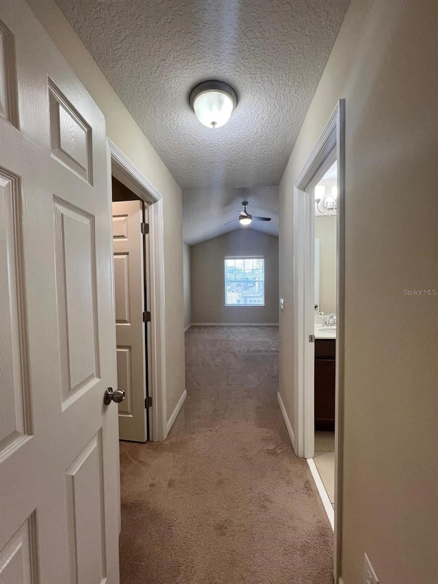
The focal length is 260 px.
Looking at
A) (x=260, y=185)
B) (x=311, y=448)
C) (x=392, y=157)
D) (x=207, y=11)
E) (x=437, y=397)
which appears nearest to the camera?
(x=437, y=397)

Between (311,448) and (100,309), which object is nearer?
(100,309)

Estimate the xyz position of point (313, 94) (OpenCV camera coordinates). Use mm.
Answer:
(509, -1062, 1407)

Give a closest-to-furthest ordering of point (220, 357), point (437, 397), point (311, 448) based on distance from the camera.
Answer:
point (437, 397) < point (311, 448) < point (220, 357)

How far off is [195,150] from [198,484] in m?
2.39

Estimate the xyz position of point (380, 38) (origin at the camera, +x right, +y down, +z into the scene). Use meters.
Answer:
(0.46, -0.72, 0.75)

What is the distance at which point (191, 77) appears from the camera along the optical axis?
1.29 m

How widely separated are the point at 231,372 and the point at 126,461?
2096mm

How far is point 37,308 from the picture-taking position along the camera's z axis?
0.65m

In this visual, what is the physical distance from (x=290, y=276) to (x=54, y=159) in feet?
6.08

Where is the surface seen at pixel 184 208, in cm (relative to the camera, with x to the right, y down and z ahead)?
(-55, -134, 421)

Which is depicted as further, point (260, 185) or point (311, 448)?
point (260, 185)

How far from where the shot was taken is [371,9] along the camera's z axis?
0.80 meters

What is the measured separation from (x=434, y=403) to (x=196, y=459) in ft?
6.12

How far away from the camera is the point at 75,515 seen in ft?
2.61

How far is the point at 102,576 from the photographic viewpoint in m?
0.94

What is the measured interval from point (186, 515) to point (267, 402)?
158cm

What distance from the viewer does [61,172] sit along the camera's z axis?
29.7 inches

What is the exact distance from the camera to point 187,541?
1.35 meters

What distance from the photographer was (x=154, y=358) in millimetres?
2166

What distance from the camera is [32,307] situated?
629 mm

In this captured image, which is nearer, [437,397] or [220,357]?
[437,397]

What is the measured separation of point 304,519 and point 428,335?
1.47m
